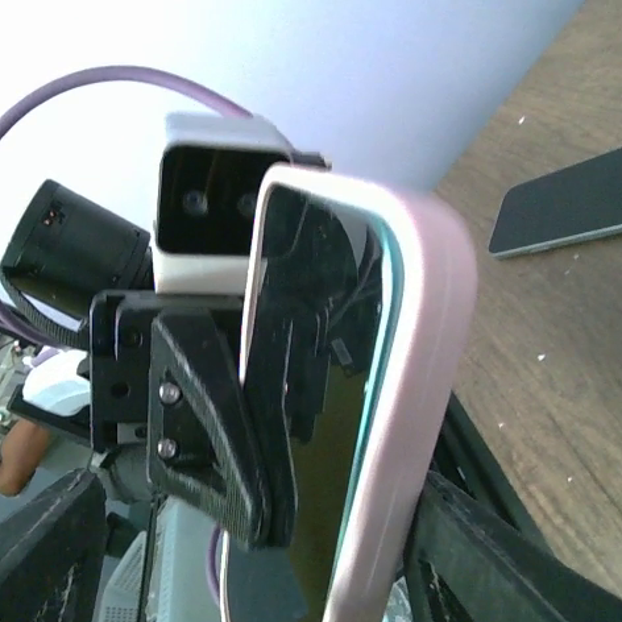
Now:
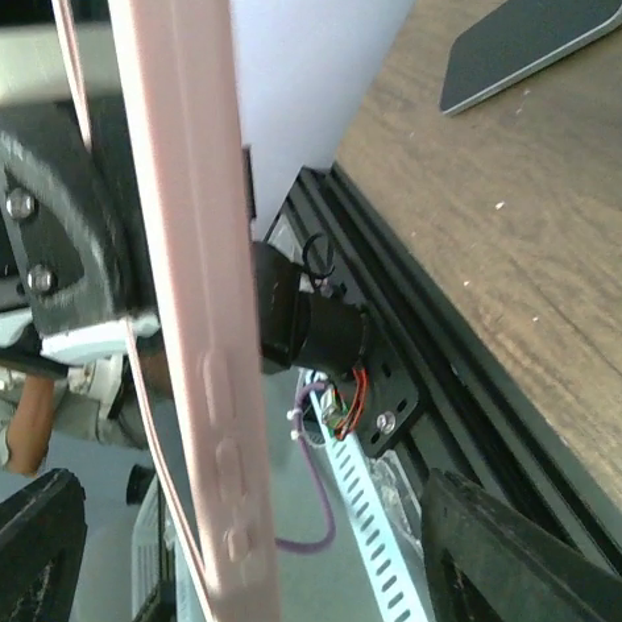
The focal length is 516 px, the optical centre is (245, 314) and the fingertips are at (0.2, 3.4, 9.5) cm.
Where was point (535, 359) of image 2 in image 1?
[567, 519]
